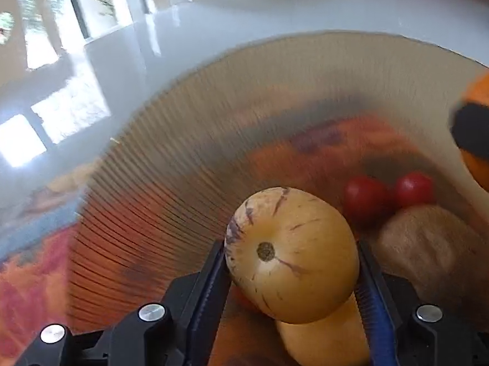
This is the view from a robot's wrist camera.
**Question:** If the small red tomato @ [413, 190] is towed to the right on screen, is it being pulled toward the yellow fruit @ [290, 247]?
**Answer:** no

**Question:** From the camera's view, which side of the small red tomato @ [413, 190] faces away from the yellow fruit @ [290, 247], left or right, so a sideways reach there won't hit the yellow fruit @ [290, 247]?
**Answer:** right

